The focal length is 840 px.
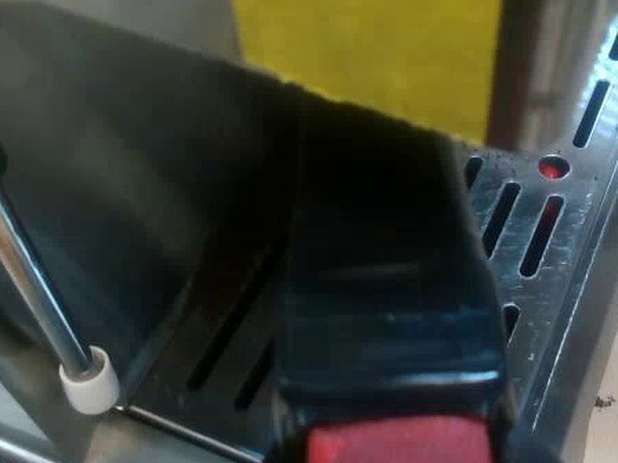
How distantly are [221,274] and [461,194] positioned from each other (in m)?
0.173

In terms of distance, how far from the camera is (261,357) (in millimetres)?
257

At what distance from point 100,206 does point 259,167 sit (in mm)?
92

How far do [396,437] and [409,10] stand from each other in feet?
0.146

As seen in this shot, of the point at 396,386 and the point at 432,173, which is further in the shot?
the point at 432,173

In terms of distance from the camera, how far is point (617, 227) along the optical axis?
11.08 inches

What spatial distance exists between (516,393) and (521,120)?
183 millimetres

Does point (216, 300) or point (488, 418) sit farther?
point (216, 300)

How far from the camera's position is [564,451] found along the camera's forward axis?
9.44 inches

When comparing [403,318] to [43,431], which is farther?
[43,431]

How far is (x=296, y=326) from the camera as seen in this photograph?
0.307ft

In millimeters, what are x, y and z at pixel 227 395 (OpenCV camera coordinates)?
(-24, 49, 250)

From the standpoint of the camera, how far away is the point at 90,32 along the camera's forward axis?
192 mm

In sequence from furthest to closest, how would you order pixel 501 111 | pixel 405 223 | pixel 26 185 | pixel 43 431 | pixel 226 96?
pixel 226 96, pixel 43 431, pixel 26 185, pixel 405 223, pixel 501 111

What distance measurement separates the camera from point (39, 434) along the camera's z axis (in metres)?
0.245

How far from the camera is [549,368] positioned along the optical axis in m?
0.250

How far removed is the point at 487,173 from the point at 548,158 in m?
0.023

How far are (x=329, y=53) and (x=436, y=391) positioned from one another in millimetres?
37

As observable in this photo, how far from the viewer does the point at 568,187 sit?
29.0cm

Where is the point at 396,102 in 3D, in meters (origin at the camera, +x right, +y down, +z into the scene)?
(0.008, -0.012, 0.080)

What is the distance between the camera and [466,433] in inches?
3.53

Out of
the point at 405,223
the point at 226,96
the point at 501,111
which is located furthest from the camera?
the point at 226,96

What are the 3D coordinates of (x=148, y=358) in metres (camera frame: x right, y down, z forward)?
(-0.049, 0.039, 0.258)
